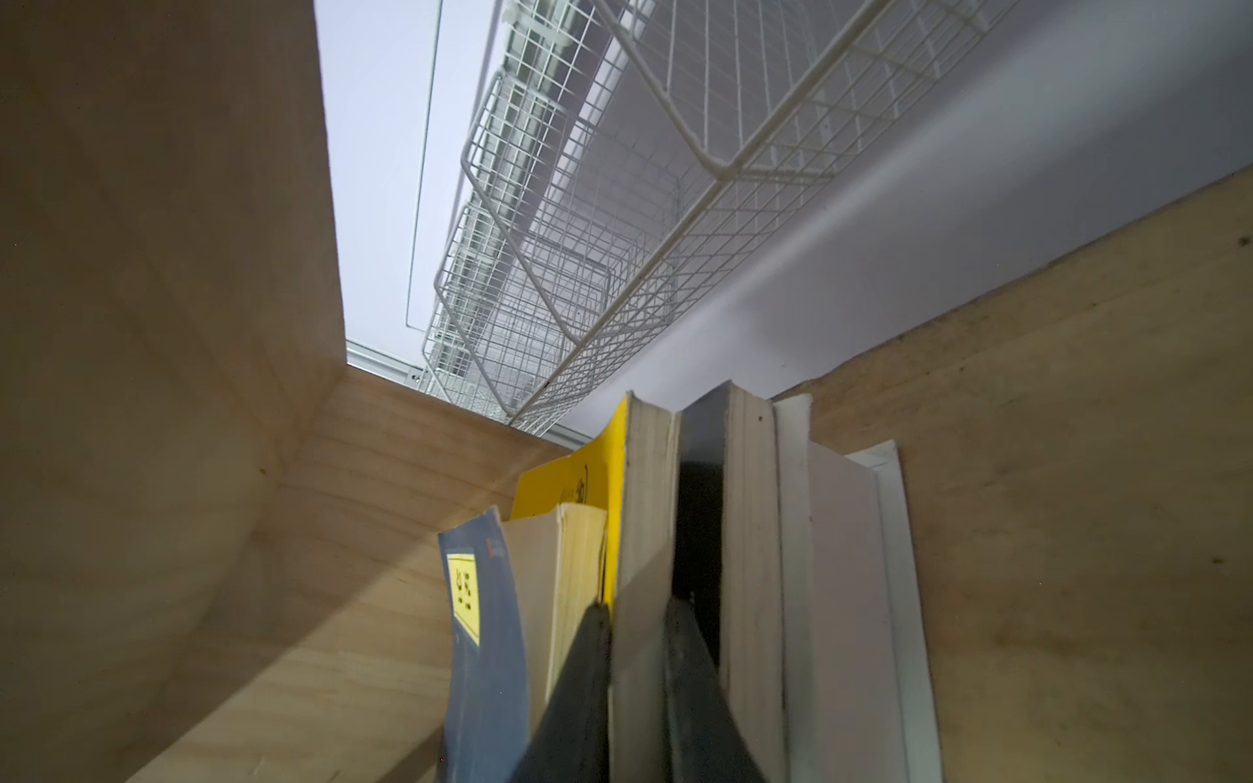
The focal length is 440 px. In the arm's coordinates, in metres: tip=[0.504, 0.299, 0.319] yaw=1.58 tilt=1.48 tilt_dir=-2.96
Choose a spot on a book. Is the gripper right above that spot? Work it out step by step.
Book: pixel (620, 474)
Where the gripper would land: (885, 697)
Error right in the picture ≈ 0.024 m (as if seen from straight overhead; perspective puts the point's pixel left of the landing spot)
Error up in the picture ≈ 0.016 m
Picture right, in the arm's axes = (cos(yaw), sin(yaw)) = (cos(1.58), sin(1.58)) = (-0.009, 1.000)
Picture up, in the arm's axes = (-sin(yaw), cos(yaw)) = (-1.000, -0.009)
Move = error right · picture right + error up · picture up = 0.024 · (-0.009, 1.000) + 0.016 · (-1.000, -0.009) = (-0.016, 0.024) m
Goal = tip + move = (0.504, 0.299) + (-0.016, 0.024) = (0.488, 0.323) m
Length of the move = √((-0.016)² + 0.024²) = 0.029 m
Lined up (within 0.02 m)? 0.029 ≥ 0.02, so no
